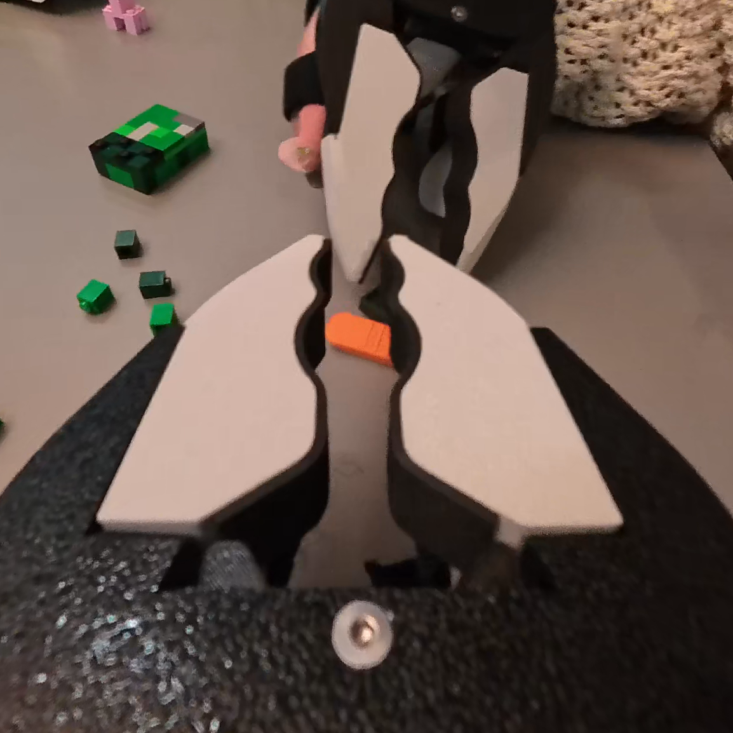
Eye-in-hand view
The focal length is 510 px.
greater camera distance (the spot at pixel 641,520, the spot at pixel 540,26) = spot at pixel 540,26
the spot at pixel 192,229 depth (centimeters) = 22.8
the spot at pixel 82,208 range from camera (centimeters) = 22.9
sensor-to-spot at pixel 174,254 distance (centimeters) = 21.9
distance from camera to the spot at pixel 559,539 (centimeters) = 6.7
the spot at pixel 211,435 depth estimate (centimeters) = 7.6
the spot at pixel 174,254 distance from the spot at pixel 559,539 (centimeters) = 20.0
